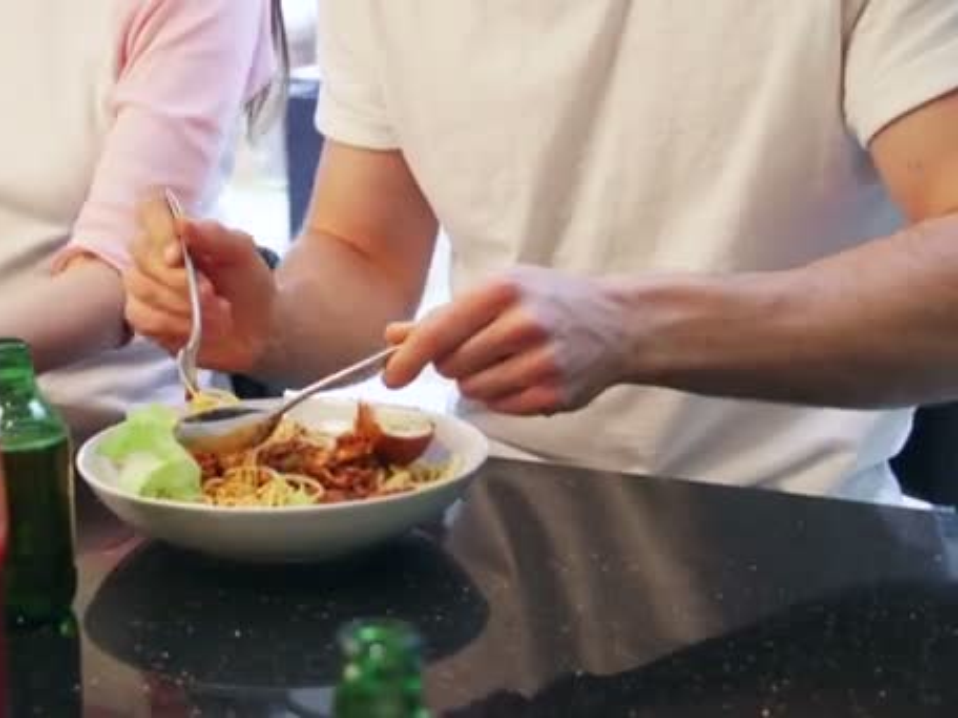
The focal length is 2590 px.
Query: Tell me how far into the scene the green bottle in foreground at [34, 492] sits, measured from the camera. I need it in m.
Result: 1.723 meters.
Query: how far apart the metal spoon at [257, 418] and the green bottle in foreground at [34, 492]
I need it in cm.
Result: 29.2 centimeters.
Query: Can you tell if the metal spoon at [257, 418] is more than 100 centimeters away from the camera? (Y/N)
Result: Y.
